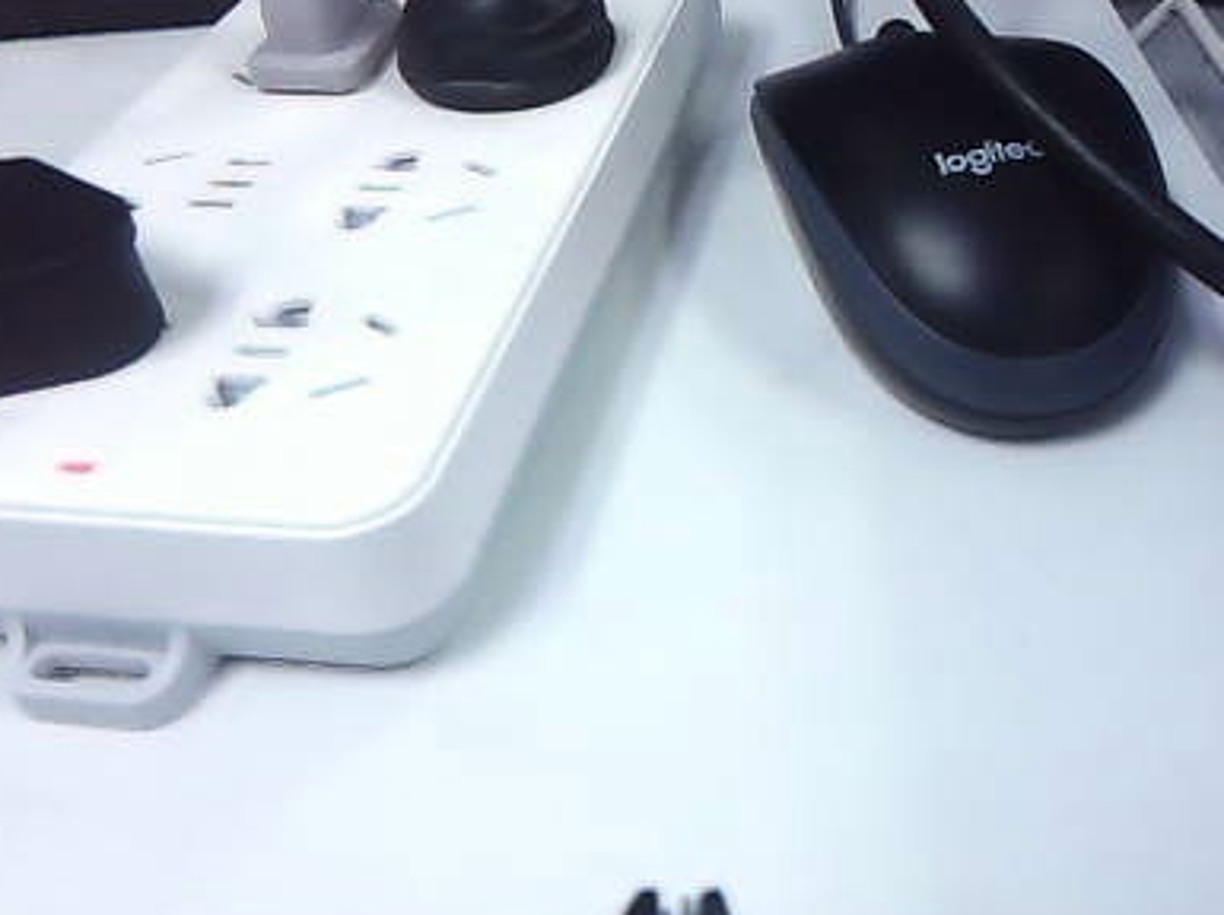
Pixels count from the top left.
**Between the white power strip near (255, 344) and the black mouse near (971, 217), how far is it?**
About 10.2 centimetres, straight-line.

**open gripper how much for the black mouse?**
Close to 4.0 centimetres.

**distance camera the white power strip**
Maybe 19.5 centimetres.

